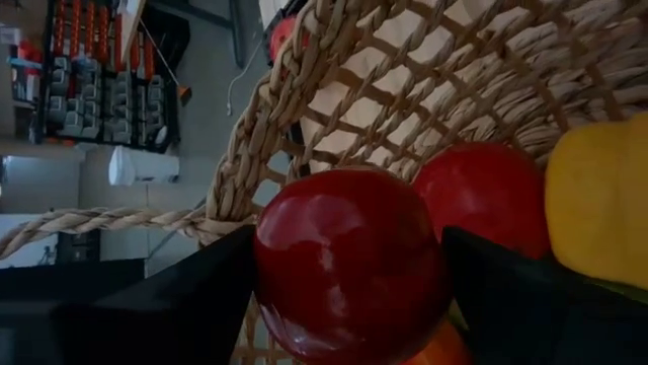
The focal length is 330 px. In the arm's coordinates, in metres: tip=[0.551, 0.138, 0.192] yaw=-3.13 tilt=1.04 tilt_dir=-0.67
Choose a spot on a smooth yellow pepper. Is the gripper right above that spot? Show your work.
Smooth yellow pepper: pixel (599, 198)
Where the gripper would land: (356, 243)
Offset right in the image ≈ 0.042 m
Offset up in the image ≈ 0.021 m
Image right, in the arm's axes = (cos(yaw), sin(yaw)) = (cos(-3.13), sin(-3.13)) = (-1.000, -0.012)
Image up, in the arm's axes = (-sin(yaw), cos(yaw)) = (0.012, -1.000)
Move = offset right * image right + offset up * image up = 0.042 * (-1.000, -0.012) + 0.021 * (0.012, -1.000) = (-0.042, -0.022) m
Target = tip + move = (0.551, 0.138) + (-0.042, -0.022) = (0.509, 0.116) m
Length of the move = sqrt((-0.042)^2 + (-0.022)^2) = 0.047 m
Lined up (within 0.02 m)? 0.047 >= 0.02, so no
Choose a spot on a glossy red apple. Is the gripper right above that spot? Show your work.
Glossy red apple: pixel (348, 265)
Where the gripper would land: (356, 243)
Offset right in the image ≈ 0.018 m (measured parallel to the ground, though from here the point appears left of the landing spot)
Offset up in the image ≈ -0.007 m
Image right, in the arm's axes = (cos(yaw), sin(yaw)) = (cos(-3.13), sin(-3.13)) = (-1.000, -0.012)
Image up, in the arm's axes = (-sin(yaw), cos(yaw)) = (0.012, -1.000)
Move = offset right * image right + offset up * image up = 0.018 * (-1.000, -0.012) + (-0.007) * (0.012, -1.000) = (-0.018, 0.007) m
Target = tip + move = (0.551, 0.138) + (-0.018, 0.007) = (0.533, 0.145) m
Length of the move = sqrt((-0.018)^2 + 0.007^2) = 0.019 m
Lined up (within 0.02 m)? 0.019 < 0.02, so yes
